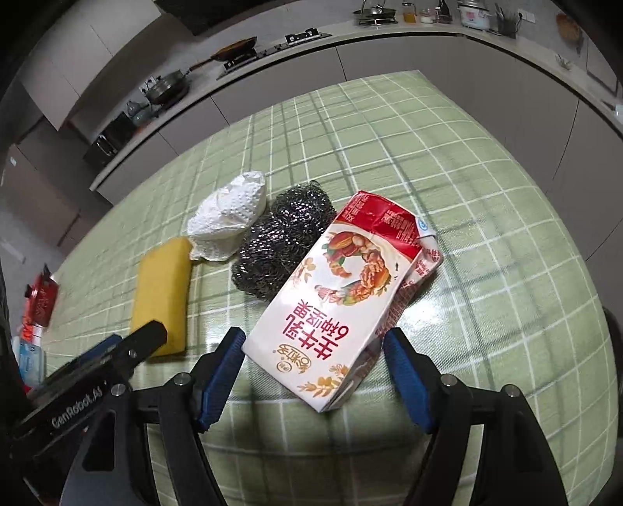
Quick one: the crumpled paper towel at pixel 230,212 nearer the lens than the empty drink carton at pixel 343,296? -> No
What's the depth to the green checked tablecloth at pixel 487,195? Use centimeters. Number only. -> 13.3
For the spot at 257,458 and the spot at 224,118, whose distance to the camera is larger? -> spot at 224,118
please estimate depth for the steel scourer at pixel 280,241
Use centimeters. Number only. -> 12.1
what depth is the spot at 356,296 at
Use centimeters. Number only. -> 10.3
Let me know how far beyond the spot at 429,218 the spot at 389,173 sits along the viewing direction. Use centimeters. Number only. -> 2.8
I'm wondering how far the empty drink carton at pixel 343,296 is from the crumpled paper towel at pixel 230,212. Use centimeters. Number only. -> 9.9
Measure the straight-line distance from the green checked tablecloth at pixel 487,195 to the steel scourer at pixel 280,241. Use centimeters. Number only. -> 14.8
